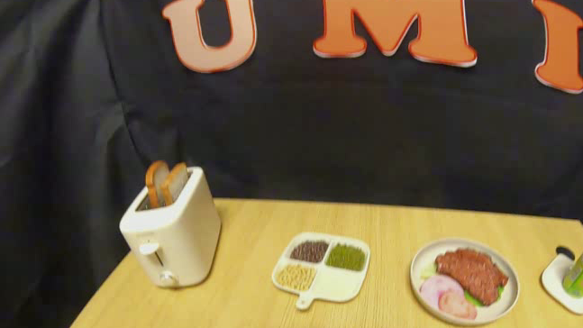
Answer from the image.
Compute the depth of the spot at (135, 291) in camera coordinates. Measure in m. 0.497 m
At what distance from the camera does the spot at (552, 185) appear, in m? 0.569 m
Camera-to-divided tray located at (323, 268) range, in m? 0.506 m
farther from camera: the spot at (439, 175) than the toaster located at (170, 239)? yes
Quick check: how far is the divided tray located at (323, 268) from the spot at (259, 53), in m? 0.581 m
